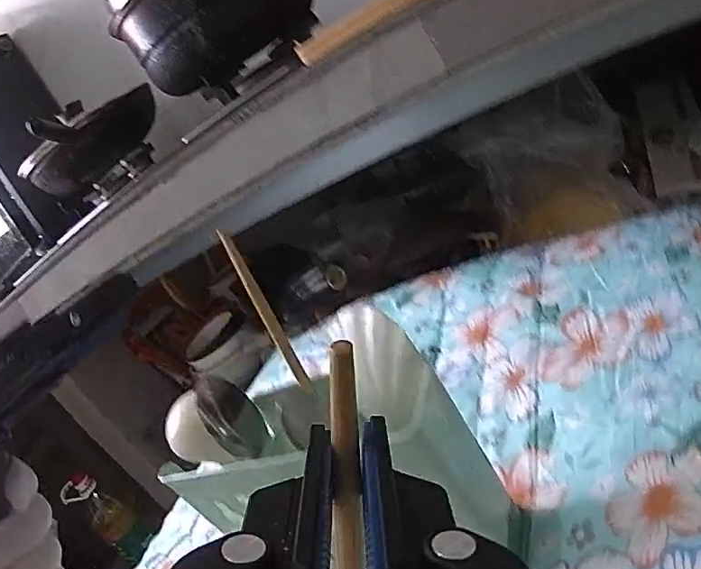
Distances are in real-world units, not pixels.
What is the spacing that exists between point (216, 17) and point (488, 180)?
417 millimetres

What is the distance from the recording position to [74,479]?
1.24 m

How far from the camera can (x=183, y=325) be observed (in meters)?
1.24

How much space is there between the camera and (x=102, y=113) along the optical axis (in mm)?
872

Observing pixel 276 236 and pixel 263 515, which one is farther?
pixel 276 236

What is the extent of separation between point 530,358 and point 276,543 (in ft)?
1.18

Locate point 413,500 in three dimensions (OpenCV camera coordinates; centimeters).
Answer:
(1.2, 3.9, 9.4)

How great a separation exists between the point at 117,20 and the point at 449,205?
1.982 ft

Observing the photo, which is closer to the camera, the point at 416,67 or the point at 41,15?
the point at 416,67

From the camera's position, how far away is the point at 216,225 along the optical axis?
25.89 inches

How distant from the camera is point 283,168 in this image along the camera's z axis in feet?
1.80

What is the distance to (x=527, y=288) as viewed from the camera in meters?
0.47

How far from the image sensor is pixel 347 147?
53.3 cm

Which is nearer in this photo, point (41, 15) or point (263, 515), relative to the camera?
point (263, 515)

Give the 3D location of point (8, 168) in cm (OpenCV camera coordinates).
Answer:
(-81.7, -28.7, 113.1)

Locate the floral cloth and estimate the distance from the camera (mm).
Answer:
[663, 431], 289 mm

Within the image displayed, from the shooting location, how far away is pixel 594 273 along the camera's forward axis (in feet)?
1.44

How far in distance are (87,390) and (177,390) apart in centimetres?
22.7
